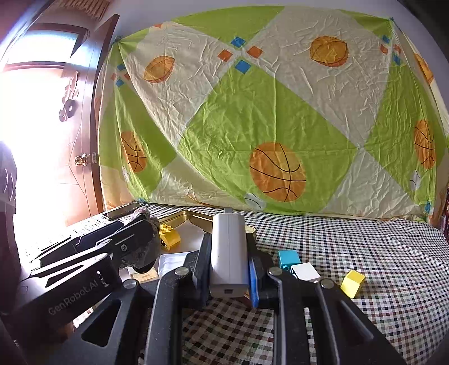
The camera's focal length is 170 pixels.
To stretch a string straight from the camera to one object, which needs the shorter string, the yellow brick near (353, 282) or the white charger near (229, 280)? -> the white charger
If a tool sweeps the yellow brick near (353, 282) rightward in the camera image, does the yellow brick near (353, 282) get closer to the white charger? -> no
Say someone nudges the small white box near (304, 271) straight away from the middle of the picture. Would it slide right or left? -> right
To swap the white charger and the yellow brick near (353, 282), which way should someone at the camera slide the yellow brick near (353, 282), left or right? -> left
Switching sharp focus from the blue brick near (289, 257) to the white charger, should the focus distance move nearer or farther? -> nearer
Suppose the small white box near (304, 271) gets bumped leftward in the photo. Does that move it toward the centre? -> yes
